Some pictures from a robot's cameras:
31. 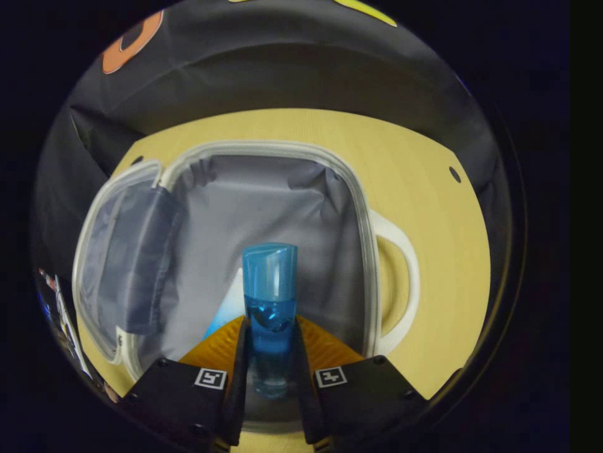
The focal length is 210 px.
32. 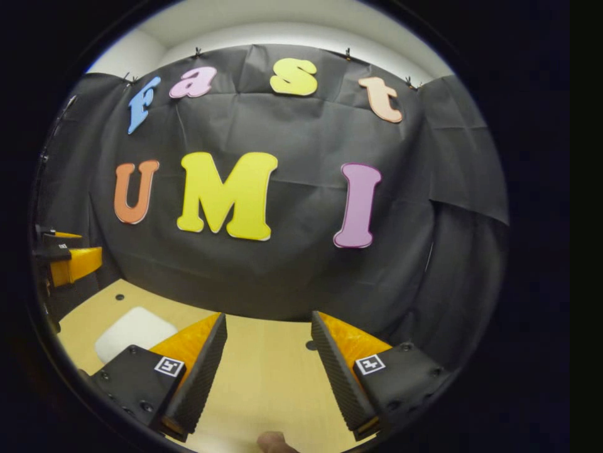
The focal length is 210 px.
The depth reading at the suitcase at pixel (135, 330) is 40.3 centimeters.
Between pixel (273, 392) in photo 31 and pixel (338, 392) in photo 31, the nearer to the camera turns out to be pixel (338, 392) in photo 31.
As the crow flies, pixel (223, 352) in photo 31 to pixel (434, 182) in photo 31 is 40.4 centimeters.
